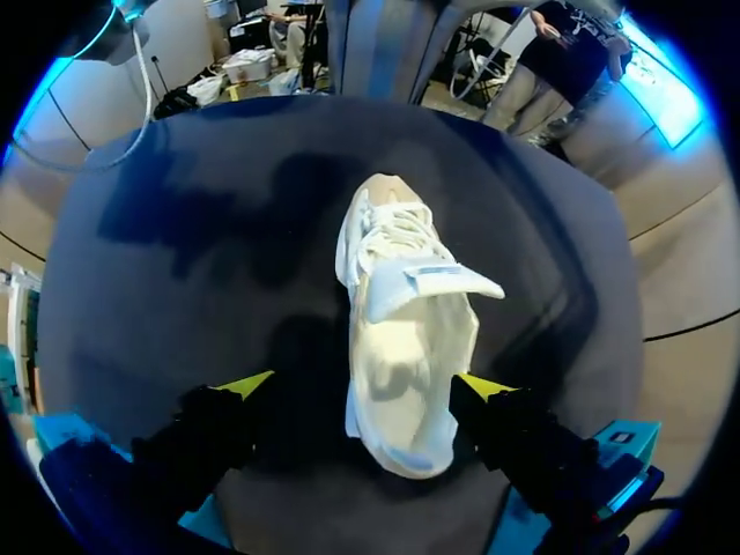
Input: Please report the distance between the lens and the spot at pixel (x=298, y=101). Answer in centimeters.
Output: 33.7 cm
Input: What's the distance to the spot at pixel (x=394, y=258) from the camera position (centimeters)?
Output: 16.6 cm
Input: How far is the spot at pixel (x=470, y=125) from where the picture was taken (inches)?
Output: 14.8 in
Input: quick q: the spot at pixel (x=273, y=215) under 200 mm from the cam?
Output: no
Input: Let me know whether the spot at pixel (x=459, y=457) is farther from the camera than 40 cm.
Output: no
